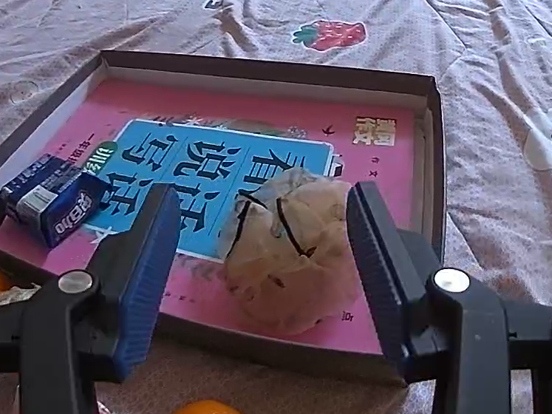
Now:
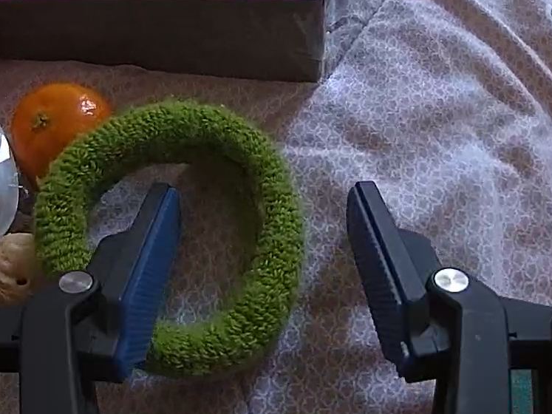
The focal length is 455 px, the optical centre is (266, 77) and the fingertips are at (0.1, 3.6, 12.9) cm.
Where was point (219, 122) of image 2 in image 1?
out of view
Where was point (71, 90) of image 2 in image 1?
[218, 412]
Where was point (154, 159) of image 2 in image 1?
out of view
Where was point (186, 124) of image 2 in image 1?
out of view
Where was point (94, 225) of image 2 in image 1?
out of view
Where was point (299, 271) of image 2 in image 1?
out of view
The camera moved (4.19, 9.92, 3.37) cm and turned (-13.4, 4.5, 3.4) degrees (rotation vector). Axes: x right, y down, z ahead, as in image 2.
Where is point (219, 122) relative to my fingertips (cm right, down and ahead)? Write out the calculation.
In image 1: out of view, so can't triangulate
Depth by eye ≈ 12.8 cm
Right of the camera = (x - centre x) · depth / focal length = (219 - 266) · 12.8 / 455 = -1.3 cm
Down from the camera = (y - centre y) · depth / focal length = (122 - 77) · 12.8 / 455 = 1.3 cm
From the fingertips = (right, down, depth) - fingertips = (-1.3, 1.3, 12.8) - (0.1, 3.6, 12.9) = (-1.4, -2.3, -0.1) cm
Would closing now pinch that exact spot? no
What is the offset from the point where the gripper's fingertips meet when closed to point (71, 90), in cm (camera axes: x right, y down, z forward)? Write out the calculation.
In image 1: (218, 412)
Lens distortion: too large to triangulate
Depth by eye ≈ 14.0 cm
Right of the camera ≈ -6.4 cm
Down from the camera ≈ 0.4 cm
From the fingertips = (right, down, depth) - fingertips = (-6.4, 0.4, 14.0) - (0.1, 3.6, 12.9) = (-6.5, -3.2, 1.1) cm
Would closing now pinch that exact spot? no
